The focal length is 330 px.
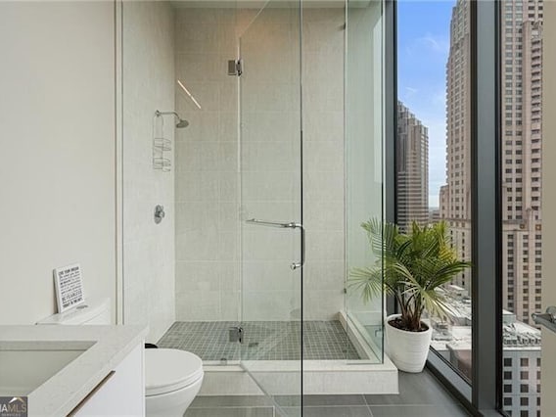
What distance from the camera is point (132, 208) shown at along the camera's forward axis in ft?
7.03

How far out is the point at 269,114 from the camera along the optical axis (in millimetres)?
1991

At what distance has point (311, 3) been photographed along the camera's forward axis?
2.77 meters

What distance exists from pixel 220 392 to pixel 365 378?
2.97ft

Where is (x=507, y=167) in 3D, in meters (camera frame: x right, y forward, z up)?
(1.20, 1.73, 0.21)

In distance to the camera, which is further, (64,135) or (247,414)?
(247,414)

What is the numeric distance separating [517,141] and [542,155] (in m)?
0.76

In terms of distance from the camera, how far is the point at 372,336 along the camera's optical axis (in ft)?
7.34

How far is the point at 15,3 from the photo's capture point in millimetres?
1183

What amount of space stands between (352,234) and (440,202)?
70 centimetres

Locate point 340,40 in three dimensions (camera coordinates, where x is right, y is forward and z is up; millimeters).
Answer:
(535, 2862, 1444)

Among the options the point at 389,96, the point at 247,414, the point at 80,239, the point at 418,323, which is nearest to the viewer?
the point at 80,239

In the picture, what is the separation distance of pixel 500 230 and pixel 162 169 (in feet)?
7.33

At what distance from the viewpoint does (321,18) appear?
9.37ft

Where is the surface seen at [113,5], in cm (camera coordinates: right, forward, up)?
(-98, 198, 120)

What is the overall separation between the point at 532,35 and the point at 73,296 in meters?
2.47

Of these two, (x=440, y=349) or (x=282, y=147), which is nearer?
(x=282, y=147)

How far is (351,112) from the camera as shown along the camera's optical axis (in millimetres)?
2738

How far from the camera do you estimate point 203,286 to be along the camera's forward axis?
2.64 metres

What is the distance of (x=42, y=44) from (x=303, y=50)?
2051 millimetres

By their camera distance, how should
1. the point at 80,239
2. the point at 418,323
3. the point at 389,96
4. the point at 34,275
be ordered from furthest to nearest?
1. the point at 389,96
2. the point at 418,323
3. the point at 80,239
4. the point at 34,275

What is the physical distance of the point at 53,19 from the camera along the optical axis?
139cm

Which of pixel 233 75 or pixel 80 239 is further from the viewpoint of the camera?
pixel 233 75
